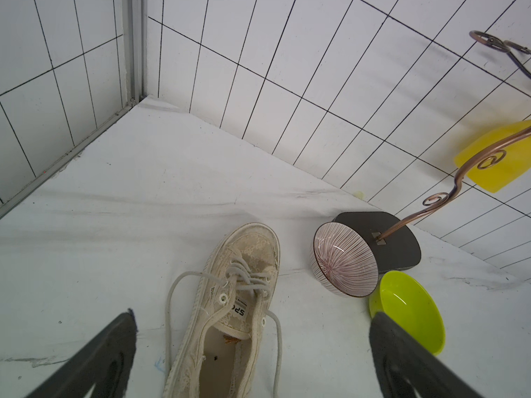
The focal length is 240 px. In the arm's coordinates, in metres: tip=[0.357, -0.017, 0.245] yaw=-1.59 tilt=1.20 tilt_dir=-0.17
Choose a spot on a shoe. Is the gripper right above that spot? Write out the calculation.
Shoe: pixel (215, 348)
Where the gripper would land: (182, 364)
Gap right in the picture ≈ 0.038 m
Gap up in the picture ≈ 0.017 m
Picture right, in the arm's axes = (cos(yaw), sin(yaw)) = (cos(-1.59), sin(-1.59)) = (-0.019, -1.000)
Picture up, in the arm's axes = (-sin(yaw), cos(yaw)) = (1.000, -0.019)
Move = gap right · picture right + gap up · picture up = 0.038 · (-0.019, -1.000) + 0.017 · (1.000, -0.019) = (0.016, -0.038) m
New position = tip + move = (0.357, -0.017) + (0.016, -0.038) = (0.373, -0.055) m
Distance to move = √(0.016² + (-0.038)²) = 0.041 m
Lined up (within 0.02 m)? 0.041 ≥ 0.02, so no
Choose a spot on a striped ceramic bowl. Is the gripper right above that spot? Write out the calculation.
Striped ceramic bowl: pixel (343, 260)
Where the gripper would land: (182, 364)
Gap right in the picture ≈ 0.257 m
Gap up in the picture ≈ 0.149 m
Picture right, in the arm's axes = (cos(yaw), sin(yaw)) = (cos(-1.59), sin(-1.59)) = (-0.019, -1.000)
Picture up, in the arm's axes = (-sin(yaw), cos(yaw)) = (1.000, -0.019)
Move = gap right · picture right + gap up · picture up = 0.257 · (-0.019, -1.000) + 0.149 · (1.000, -0.019) = (0.144, -0.260) m
New position = tip + move = (0.357, -0.017) + (0.144, -0.260) = (0.501, -0.277) m
Distance to move = √(0.144² + (-0.260)²) = 0.297 m
Lined up (within 0.02 m)? 0.297 ≥ 0.02, so no
